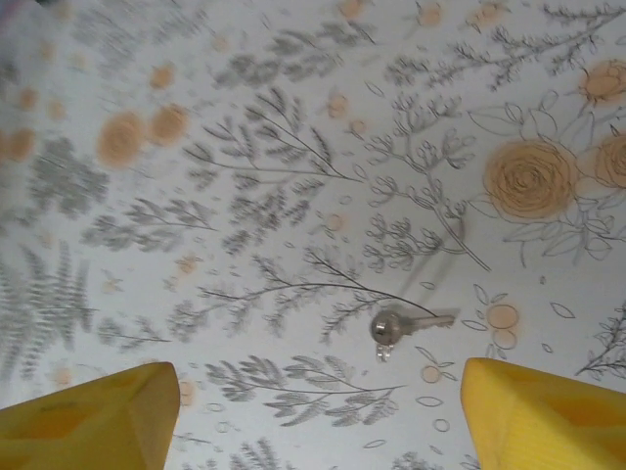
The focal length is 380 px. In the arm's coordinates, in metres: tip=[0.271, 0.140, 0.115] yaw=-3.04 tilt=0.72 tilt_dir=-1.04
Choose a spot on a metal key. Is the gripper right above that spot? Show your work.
Metal key: pixel (387, 328)
Spot straight below the gripper: (390, 346)
Gap right in the picture: about -0.001 m
Gap up in the picture: about 0.009 m
Picture right, in the arm's axes = (cos(yaw), sin(yaw)) = (cos(-3.04), sin(-3.04)) = (-0.995, -0.101)
Picture up, in the arm's axes = (-sin(yaw), cos(yaw)) = (0.101, -0.995)
Move = gap right * picture right + gap up * picture up = -0.001 * (-0.995, -0.101) + 0.009 * (0.101, -0.995) = (0.002, -0.009) m
Goal = tip + move = (0.271, 0.140) + (0.002, -0.009) = (0.273, 0.131) m
Distance to move = sqrt(0.002^2 + (-0.009)^2) = 0.009 m
Lined up (within 0.02 m)? 0.009 < 0.02, so yes
